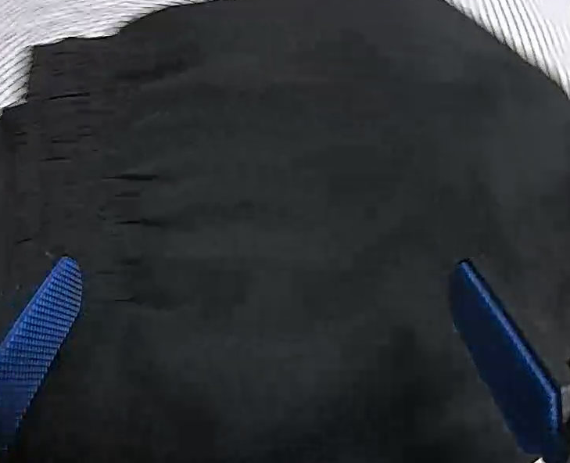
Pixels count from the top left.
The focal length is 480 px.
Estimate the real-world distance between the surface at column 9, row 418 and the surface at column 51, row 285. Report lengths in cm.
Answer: 3.5 cm or so.
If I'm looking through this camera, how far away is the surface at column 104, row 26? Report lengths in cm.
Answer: It's about 31.0 cm away.
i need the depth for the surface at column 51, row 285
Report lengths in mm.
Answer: Close to 100 mm.
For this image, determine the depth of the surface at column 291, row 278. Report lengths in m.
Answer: The surface at column 291, row 278 sits about 0.174 m away.
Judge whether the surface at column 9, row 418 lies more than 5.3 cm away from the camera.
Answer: yes
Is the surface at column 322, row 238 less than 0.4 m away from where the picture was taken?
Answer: yes
